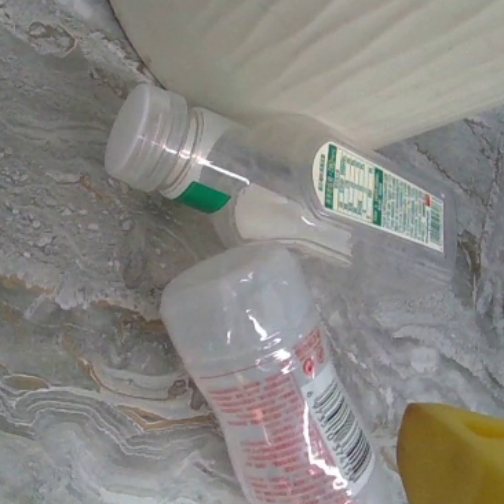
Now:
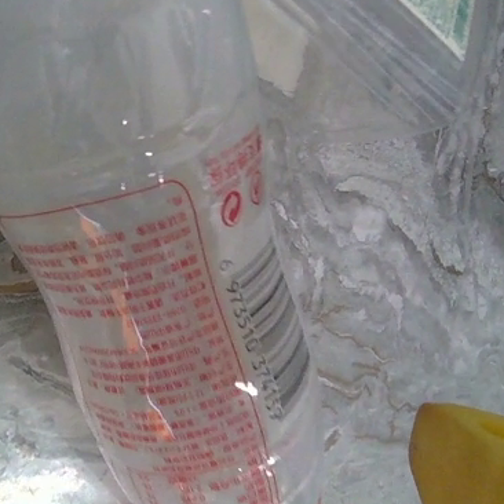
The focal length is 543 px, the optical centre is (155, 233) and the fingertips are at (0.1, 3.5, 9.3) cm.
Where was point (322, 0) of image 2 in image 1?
[347, 241]
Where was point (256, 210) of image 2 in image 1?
[322, 365]
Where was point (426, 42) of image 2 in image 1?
[414, 248]
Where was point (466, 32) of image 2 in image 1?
[441, 235]
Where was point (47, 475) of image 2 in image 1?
out of view
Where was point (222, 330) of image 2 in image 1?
[313, 428]
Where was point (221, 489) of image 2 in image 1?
out of view
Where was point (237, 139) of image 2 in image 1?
[306, 334]
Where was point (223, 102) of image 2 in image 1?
[298, 319]
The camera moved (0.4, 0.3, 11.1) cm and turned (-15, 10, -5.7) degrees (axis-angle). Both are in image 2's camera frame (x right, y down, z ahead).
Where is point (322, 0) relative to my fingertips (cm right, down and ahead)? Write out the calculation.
In image 1: (347, 241)
Lens distortion: small
Corrected for the turn = (347, 241) rotated by (15, -10, 5.7) degrees = (254, 113)
Parallax in y = 113 − 0 = 113 px
Pixels from centre = 113 − 233 = -120 px
Depth = (focal length × move down − pixels from centre × move ahead) / parallax = (543 × 0.3 − (-120) × 11.1) / 113 = (162.9 − (-1332)) / 113 = 1494.9 / 113 = 13.2 cm
Right of the camera = (x − centre x) × depth / focal length = (322 − 155) × 13.2 / 543 = 4.1 cm
Down from the camera = (y − centre y) × depth / focal length = (0 − 233) × 13.2 / 543 = -5.7 cm
From the fingertips = (right, down, depth) − fingertips = (4.1, -5.7, 13.2) − (0.1, 3.5, 9.3) = (4.0, -9.2, 3.9) cm
Between the fingers? no
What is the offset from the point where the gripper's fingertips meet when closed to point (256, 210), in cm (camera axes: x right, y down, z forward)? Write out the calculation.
In image 1: (322, 365)
Lens distortion: small
Corrected for the turn = (322, 365) rotated by (15, -10, 5.7) degrees = (213, 228)
Parallax in x = 213 − 256 = -43 px
Pixels from centre = 213 − 155 = 58 px
Depth = (focal length × move right − pixels from centre × move ahead) / parallax = (543 × 0.4 − 58 × 11.1) / (-43) = (217.2 − 643.8) / (-43) = -426.6 / (-43) = 9.9 cm
Right of the camera = (x − centre x) × depth / focal length = (256 − 155) × 9.9 / 543 = 1.8 cm
Down from the camera = (y − centre y) × depth / focal length = (210 − 233) × 9.9 / 543 = -0.4 cm
From the fingertips = (right, down, depth) − fingertips = (1.8, -0.4, 9.9) − (0.1, 3.5, 9.3) = (1.7, -3.9, 0.6) cm
Between the fingers? no
